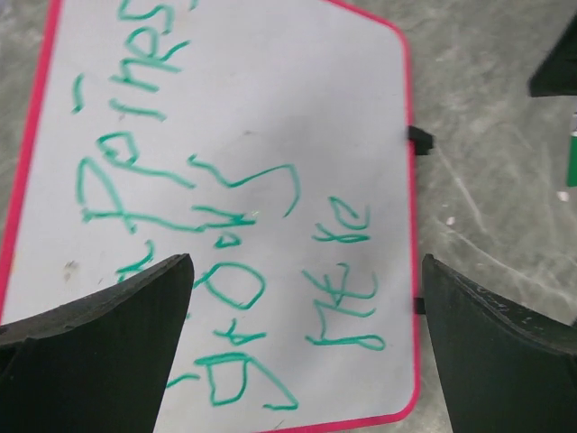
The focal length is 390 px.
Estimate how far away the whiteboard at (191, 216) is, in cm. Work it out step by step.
Real span ≈ 27.6 cm
Endpoints: (9, 216), (412, 216)
Apparent span = 412 - 9 = 403 px
Distance = focal length * real span / apparent span = 390 * 27.6 / 403 = 26.7 cm
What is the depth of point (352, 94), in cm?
33.0
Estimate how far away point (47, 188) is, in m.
0.215
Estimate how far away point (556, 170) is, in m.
0.363
